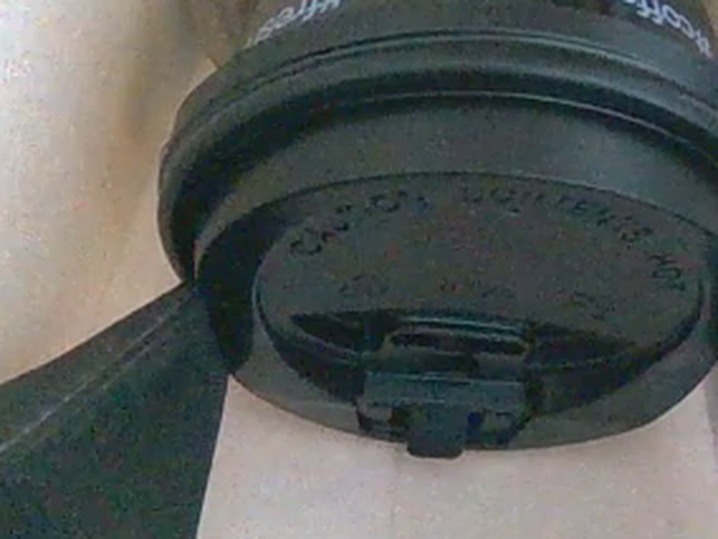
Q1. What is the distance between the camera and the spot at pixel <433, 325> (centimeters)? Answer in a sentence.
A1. Along the camera's viewing axis, the spot at pixel <433, 325> is 13.1 cm out.

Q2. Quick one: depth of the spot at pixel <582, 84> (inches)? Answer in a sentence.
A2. The estimated depth of the spot at pixel <582, 84> from the camera is 4.0 in.

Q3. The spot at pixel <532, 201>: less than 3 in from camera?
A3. no

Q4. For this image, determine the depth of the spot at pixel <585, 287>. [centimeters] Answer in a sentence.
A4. Seen from the camera, the spot at pixel <585, 287> lies at a depth of 12.0 cm.

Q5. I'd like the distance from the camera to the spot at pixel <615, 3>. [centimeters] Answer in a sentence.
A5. The spot at pixel <615, 3> lies at roughly 11.8 cm from the camera.

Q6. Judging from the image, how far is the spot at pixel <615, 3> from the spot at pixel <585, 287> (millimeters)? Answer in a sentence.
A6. The spot at pixel <615, 3> and the spot at pixel <585, 287> are 35 mm apart.

